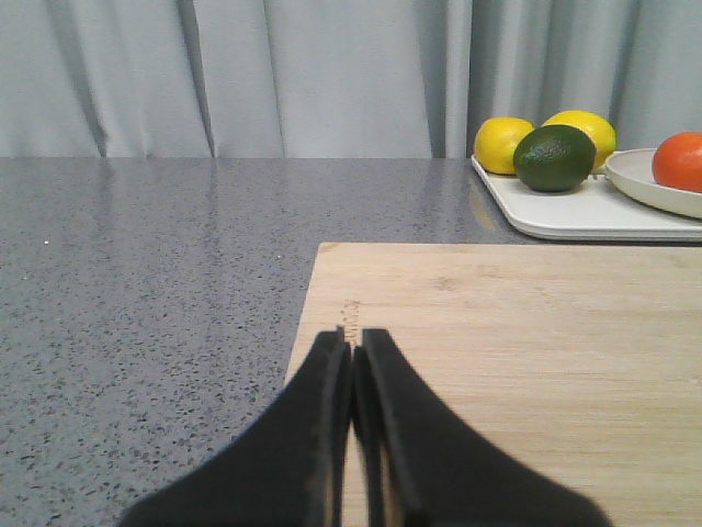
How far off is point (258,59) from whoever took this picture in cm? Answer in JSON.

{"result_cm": 63.7}

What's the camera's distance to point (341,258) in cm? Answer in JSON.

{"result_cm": 35.6}

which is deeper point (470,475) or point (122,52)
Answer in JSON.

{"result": "point (122,52)"}

